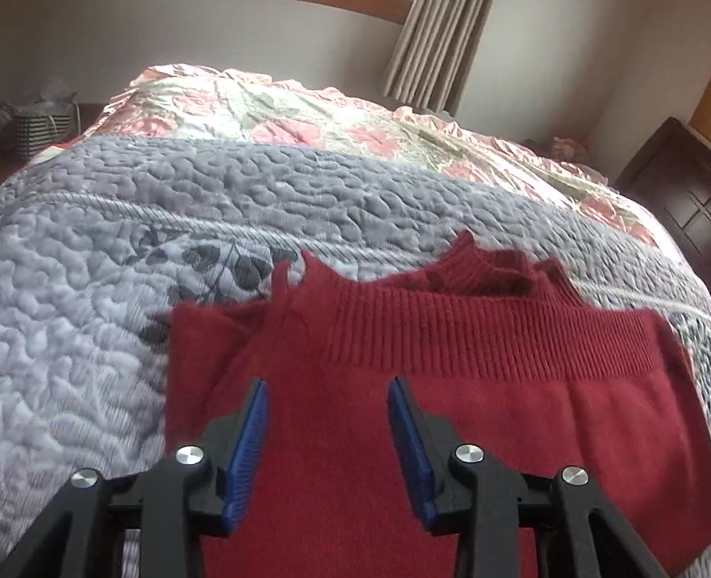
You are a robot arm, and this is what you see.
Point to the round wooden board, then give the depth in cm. I can't spot any round wooden board.
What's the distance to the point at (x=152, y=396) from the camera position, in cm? 17.6 cm
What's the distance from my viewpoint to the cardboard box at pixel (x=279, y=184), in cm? I don't see the cardboard box anywhere in the frame.
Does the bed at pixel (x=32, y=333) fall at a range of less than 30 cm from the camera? yep
